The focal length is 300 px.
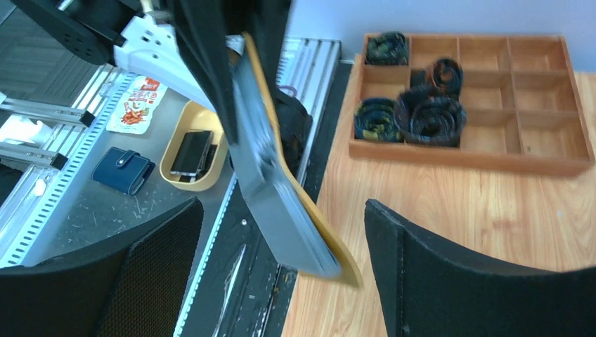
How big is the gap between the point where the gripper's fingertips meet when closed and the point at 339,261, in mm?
44

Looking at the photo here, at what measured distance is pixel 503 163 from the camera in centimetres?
45.9

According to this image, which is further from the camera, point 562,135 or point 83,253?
point 562,135

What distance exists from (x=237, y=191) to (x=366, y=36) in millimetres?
392

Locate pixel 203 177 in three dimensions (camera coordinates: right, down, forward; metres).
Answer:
(-0.155, 0.019, 0.512)

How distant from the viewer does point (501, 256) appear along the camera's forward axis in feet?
1.404

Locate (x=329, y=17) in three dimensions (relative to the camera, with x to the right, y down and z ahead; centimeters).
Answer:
(7.2, -31.1, 62.6)

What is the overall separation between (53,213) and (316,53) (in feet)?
2.046

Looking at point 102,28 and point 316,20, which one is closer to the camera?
point 102,28

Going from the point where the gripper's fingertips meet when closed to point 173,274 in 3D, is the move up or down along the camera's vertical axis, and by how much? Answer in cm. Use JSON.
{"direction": "down", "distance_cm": 2.1}

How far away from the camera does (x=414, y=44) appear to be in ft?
1.951

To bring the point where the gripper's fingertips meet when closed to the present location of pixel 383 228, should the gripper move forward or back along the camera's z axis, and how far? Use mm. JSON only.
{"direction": "back", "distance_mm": 31}

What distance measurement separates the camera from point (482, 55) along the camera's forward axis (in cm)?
57.7

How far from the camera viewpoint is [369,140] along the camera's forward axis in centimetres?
48.7

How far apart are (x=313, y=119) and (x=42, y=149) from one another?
0.568 m

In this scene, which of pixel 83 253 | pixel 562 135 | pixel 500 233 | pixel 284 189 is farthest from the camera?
pixel 562 135

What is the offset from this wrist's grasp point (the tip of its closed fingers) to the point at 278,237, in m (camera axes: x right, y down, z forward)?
(-0.005, 0.025, 0.042)

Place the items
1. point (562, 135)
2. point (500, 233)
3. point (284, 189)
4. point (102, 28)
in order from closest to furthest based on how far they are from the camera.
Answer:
point (284, 189), point (102, 28), point (500, 233), point (562, 135)

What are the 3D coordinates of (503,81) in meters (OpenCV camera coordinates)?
(0.370, -0.152, 0.532)

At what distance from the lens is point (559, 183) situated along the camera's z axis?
0.461 metres

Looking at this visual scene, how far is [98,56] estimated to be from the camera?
1.171 feet

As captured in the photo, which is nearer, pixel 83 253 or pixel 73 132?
pixel 83 253

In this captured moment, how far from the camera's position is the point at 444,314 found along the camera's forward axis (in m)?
0.070

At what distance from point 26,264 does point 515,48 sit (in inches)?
38.43

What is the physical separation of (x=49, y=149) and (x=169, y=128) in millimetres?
287

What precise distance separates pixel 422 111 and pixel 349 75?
0.675 ft

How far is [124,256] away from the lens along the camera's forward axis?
8.2 centimetres
